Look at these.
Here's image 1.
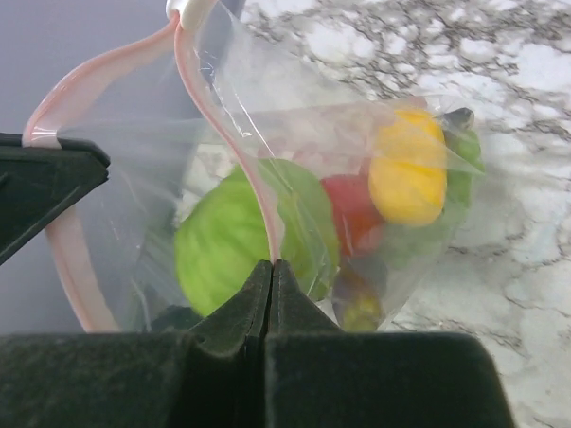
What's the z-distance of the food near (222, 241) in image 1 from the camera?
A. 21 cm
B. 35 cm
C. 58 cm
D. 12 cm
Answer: A.
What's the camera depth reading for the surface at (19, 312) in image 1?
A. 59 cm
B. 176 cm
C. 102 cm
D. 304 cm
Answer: A.
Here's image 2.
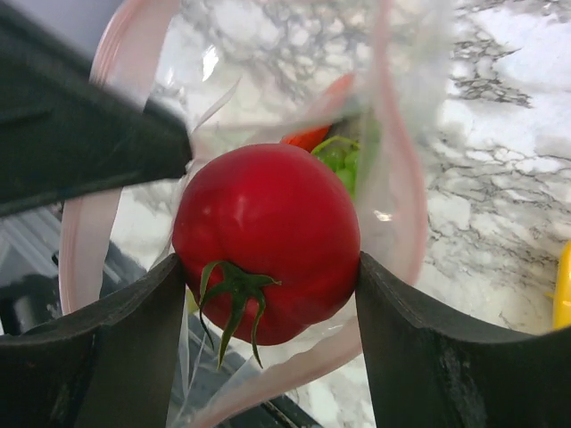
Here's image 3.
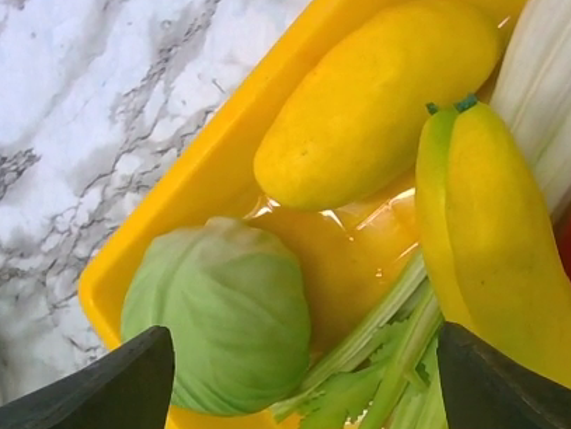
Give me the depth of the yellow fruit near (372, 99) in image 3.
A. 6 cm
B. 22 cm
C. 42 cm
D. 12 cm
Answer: B.
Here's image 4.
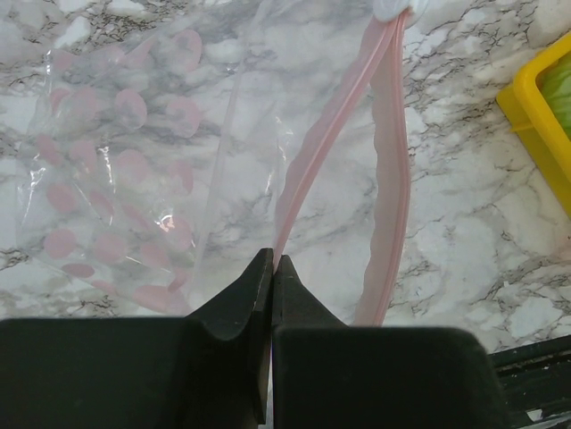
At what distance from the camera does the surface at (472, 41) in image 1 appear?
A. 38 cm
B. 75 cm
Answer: A.
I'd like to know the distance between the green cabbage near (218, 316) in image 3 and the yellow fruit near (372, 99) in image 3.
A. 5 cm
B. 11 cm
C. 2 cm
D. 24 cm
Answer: B.
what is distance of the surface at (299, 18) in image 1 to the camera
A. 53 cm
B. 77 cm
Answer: A.
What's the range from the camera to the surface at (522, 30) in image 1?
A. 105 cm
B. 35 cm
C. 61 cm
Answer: B.
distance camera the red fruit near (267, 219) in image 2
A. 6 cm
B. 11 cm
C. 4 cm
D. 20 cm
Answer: B.
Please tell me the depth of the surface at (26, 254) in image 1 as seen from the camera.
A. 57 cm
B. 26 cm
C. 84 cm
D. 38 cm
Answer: A.
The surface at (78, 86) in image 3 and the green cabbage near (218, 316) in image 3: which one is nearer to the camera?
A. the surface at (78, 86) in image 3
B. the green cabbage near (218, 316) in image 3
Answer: B.
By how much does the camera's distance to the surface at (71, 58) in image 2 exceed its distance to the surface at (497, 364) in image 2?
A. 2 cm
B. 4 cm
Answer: B.
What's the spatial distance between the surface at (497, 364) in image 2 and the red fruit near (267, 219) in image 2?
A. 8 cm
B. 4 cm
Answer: A.
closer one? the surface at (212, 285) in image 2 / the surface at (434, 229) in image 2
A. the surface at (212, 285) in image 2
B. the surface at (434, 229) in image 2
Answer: A.
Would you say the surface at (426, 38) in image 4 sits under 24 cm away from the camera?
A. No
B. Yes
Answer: A.
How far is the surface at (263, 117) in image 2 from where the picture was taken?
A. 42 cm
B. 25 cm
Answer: A.
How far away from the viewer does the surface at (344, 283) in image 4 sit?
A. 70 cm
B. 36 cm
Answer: B.
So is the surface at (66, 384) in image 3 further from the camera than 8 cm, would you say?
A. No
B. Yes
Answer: B.
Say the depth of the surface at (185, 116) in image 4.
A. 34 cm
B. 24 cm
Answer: A.
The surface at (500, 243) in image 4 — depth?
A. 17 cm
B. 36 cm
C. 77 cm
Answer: B.
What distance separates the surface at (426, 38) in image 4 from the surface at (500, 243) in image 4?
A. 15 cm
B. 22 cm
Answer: B.
